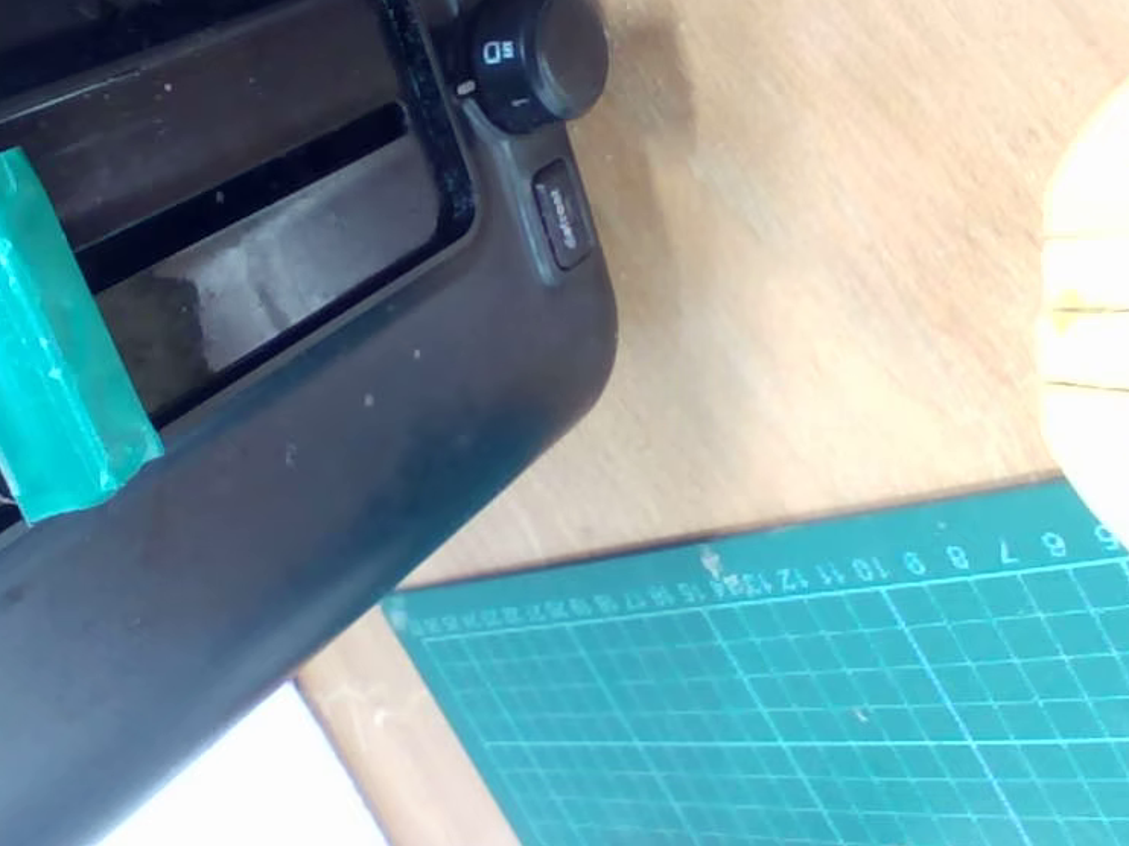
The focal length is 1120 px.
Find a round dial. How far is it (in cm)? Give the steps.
Position in the image: (536, 60)
Edge pixels: (464, 69), (608, 50)
Span in the image = √((608 - 464)² + (69 - 50)²) = 145 px
Actual span ≈ 3.7 cm
Distance from the camera = focal length × actual span / span in the image = 1120 × 3.7 / 145 = 28.6 cm
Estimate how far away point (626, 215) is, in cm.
33.7
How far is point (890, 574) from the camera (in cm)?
32.6
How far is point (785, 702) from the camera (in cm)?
37.4
